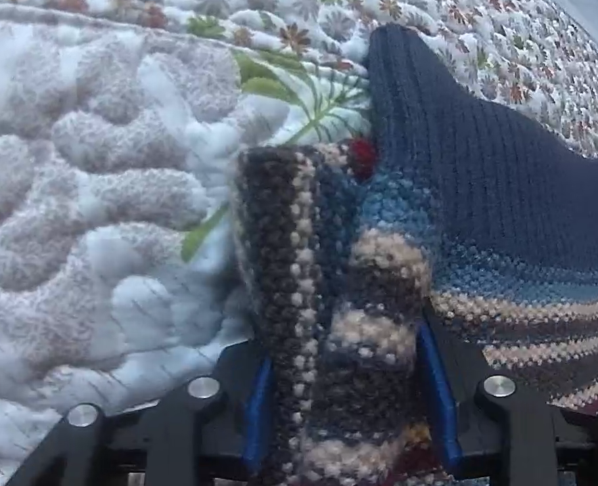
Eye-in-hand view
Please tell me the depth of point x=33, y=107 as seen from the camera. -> Roughly 87 millimeters.
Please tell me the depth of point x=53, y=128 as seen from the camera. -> Roughly 91 millimeters.
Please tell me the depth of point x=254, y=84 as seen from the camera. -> Roughly 123 millimeters.
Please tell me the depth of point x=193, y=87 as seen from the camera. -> Roughly 113 millimeters.
